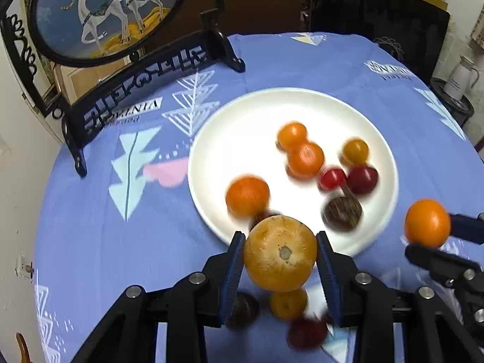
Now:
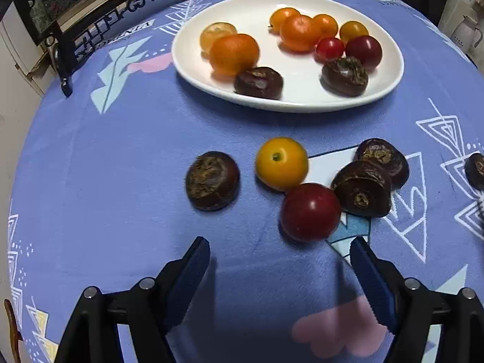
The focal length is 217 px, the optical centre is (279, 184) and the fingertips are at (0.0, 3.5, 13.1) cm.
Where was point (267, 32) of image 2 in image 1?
[275, 147]
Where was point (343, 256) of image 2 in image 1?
[331, 354]
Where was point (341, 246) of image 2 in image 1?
[329, 348]
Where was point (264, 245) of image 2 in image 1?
[276, 349]
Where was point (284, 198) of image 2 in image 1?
[290, 325]
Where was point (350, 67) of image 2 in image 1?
[348, 212]
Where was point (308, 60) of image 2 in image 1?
[311, 188]
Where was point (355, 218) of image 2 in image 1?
[339, 328]
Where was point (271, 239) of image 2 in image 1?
[281, 345]
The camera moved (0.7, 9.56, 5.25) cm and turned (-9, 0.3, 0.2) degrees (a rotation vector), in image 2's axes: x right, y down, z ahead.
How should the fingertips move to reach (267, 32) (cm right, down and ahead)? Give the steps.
Match in image 1: (275, 147)
Lens distortion: too large to triangulate
Depth: about 22.3 cm
Right of the camera: about -1.5 cm
Down from the camera: about -18.9 cm
From the fingertips = (right, down, depth) - fingertips = (-1.5, -18.9, 22.3) - (0.0, 3.5, 13.1) = (-1.5, -22.4, 9.2) cm
If I closed now, would that point be between the fingertips? no
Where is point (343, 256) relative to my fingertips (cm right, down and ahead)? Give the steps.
Match in image 1: (331, 354)
Lens distortion: too large to triangulate
Depth: about 14.0 cm
Right of the camera: about 4.5 cm
Down from the camera: about 5.0 cm
From the fingertips = (right, down, depth) - fingertips = (4.5, 5.0, 14.0) - (0.0, 3.5, 13.1) = (4.5, 1.5, 0.9) cm
If I closed now, would that point be between the fingertips? maybe
